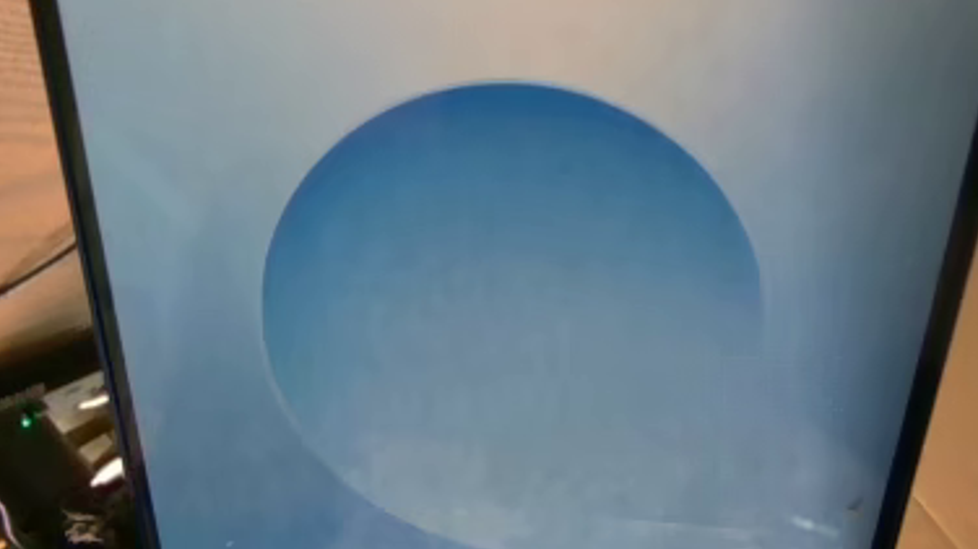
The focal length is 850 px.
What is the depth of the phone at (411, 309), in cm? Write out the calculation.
True size ~ 7.9 cm
Edge pixels: (97, 309), (953, 309)
Apparent size = 953 - 97 = 856 px
Depth = focal length * true size / apparent size = 850 * 7.9 / 856 = 7.8 cm
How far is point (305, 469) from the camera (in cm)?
8.4
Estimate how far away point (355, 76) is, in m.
0.071
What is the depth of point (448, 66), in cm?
7.1
